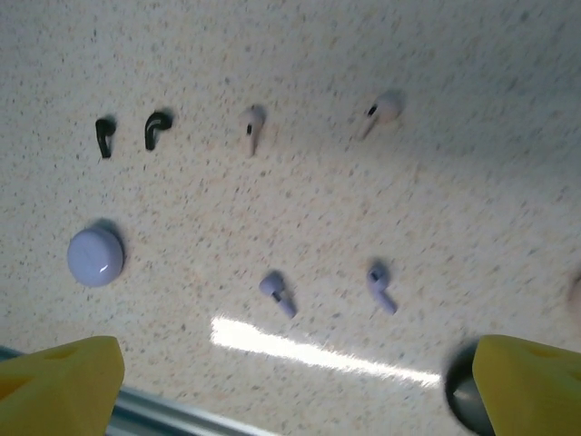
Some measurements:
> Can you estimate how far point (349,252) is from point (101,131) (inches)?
8.8 in
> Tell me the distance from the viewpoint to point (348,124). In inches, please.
9.2 in
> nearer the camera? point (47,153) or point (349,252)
point (349,252)
